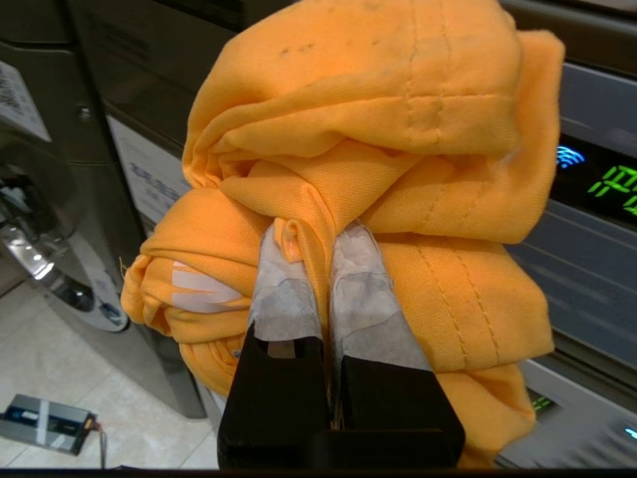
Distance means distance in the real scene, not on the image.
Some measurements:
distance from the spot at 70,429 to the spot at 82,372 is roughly 145 mm
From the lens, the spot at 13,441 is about 979 mm away.
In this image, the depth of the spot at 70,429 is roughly 1011 mm.
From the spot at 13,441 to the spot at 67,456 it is 145 mm.
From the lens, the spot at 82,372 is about 1095 mm away.
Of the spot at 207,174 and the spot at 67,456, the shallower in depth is the spot at 207,174.
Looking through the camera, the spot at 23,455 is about 966 mm away.
